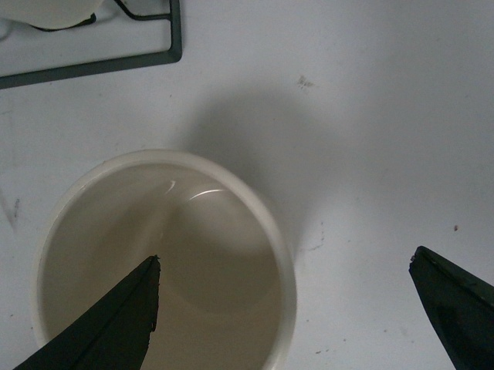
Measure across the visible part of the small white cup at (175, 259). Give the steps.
Actual span ≈ 9.4 cm
Endpoints: (36, 259), (290, 259)
Apparent span = 290 - 36 = 254 px
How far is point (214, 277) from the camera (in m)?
0.187
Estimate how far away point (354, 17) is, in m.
0.188
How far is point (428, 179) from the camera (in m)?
0.176
